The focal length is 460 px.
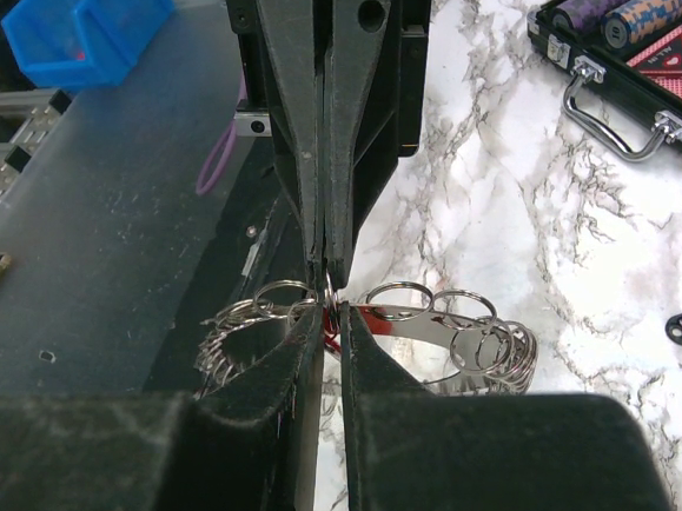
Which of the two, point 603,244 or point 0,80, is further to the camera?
point 0,80

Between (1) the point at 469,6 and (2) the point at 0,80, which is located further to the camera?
(2) the point at 0,80

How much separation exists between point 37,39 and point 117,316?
52.5 centimetres

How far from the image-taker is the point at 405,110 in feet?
0.598

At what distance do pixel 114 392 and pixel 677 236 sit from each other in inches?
19.27

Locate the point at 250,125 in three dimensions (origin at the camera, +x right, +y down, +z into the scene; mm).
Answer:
(-38, -55, 198)

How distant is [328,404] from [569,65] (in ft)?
1.254

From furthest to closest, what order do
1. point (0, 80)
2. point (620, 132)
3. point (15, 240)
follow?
1. point (0, 80)
2. point (15, 240)
3. point (620, 132)

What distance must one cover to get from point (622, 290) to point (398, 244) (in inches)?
7.04

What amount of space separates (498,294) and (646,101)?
20.1cm

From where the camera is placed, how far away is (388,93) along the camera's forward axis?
16.8cm

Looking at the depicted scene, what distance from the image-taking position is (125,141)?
631 mm

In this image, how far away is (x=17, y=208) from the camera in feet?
2.069

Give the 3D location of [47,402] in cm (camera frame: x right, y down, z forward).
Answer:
(-2.2, 1.1, 3.5)

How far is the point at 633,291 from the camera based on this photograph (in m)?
0.330

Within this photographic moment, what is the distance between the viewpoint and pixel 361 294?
0.399 metres

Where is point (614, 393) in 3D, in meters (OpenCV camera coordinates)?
(0.182, 0.092, 0.300)

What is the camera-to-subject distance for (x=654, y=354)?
0.304 metres

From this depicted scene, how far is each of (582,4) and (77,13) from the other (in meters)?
0.624

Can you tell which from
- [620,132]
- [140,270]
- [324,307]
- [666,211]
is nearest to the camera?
[324,307]

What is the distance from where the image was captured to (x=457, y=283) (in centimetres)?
37.6

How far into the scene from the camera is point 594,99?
427mm

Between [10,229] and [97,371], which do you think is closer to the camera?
[97,371]
